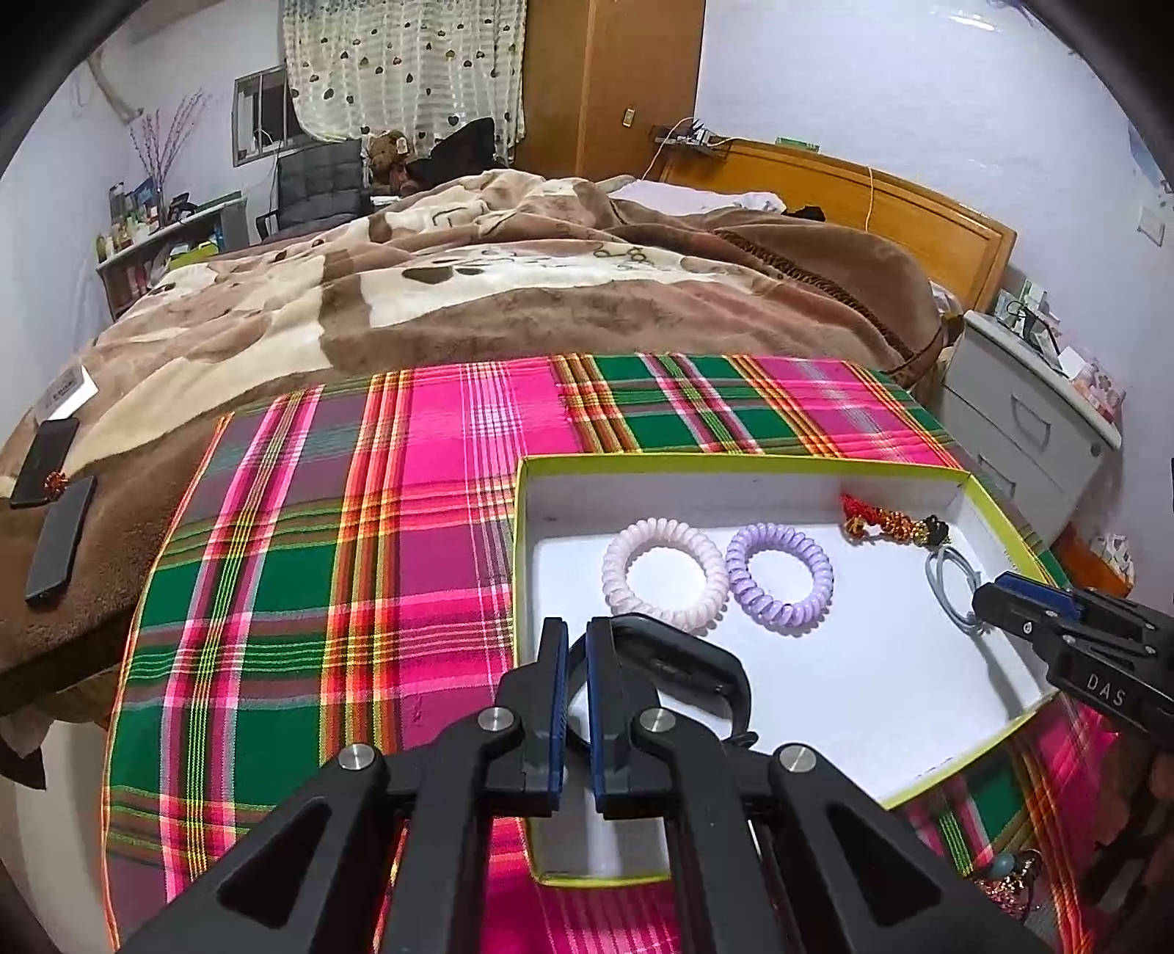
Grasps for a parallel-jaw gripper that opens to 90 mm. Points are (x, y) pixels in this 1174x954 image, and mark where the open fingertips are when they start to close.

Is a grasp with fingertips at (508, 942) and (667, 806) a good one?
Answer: Yes

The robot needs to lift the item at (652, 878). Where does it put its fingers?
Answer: [[581, 922], [593, 837]]

